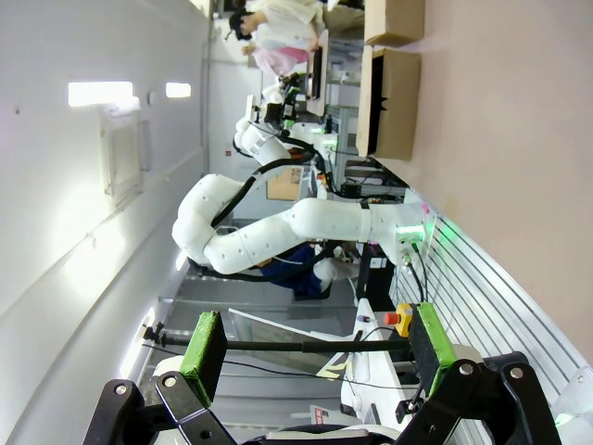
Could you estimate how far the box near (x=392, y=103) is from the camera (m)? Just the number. 0.667
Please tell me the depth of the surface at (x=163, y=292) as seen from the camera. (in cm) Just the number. 396.9
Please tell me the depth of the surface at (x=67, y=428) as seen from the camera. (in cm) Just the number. 172.2
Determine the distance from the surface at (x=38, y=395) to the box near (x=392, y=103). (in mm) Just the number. 2420
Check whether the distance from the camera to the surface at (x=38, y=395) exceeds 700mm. Yes.
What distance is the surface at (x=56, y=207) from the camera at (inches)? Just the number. 71.6
